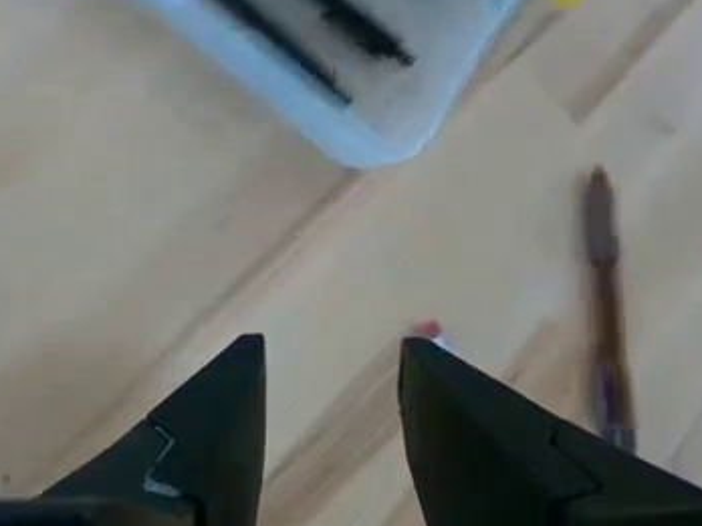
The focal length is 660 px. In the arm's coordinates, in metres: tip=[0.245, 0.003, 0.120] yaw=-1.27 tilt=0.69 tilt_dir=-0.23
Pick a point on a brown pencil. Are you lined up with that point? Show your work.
Brown pencil: pixel (606, 309)
Where the gripper would land if it went straight down: (165, 386)
Error right in the image ≈ 0.194 m
Error up in the image ≈ 0.034 m
Image right, in the arm's axes = (cos(yaw), sin(yaw)) = (cos(-1.27), sin(-1.27)) = (0.296, -0.955)
Image up, in the arm's axes = (-sin(yaw), cos(yaw)) = (0.955, 0.296)
Move = error right * image right + error up * image up = 0.194 * (0.296, -0.955) + 0.034 * (0.955, 0.296) = (0.090, -0.175) m
New position = tip + move = (0.245, 0.003) + (0.090, -0.175) = (0.335, -0.172) m
Distance to move = sqrt(0.090^2 + (-0.175)^2) = 0.197 m
Lined up (within 0.02 m)? 0.197 >= 0.02, so no
